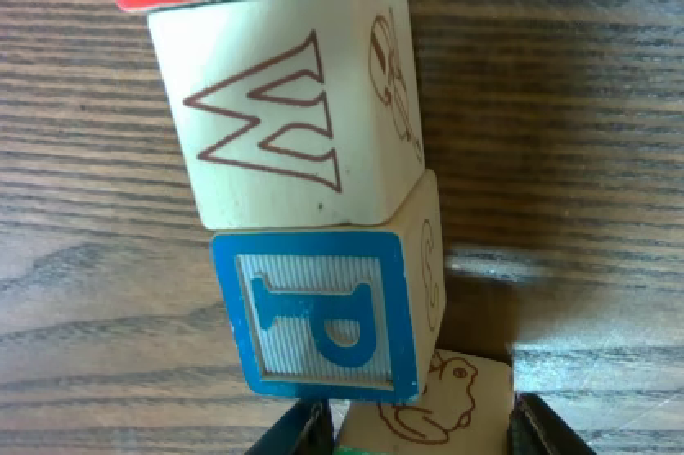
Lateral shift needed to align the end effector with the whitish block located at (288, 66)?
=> 1.6 cm left
